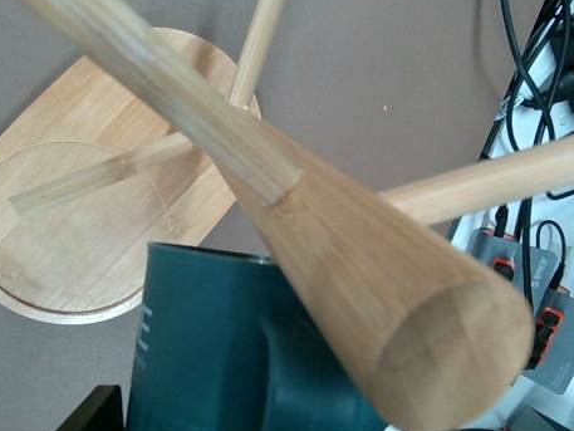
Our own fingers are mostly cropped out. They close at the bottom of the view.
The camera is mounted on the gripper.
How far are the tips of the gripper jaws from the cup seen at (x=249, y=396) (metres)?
0.067 metres
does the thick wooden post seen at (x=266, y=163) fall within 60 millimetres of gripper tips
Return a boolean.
False
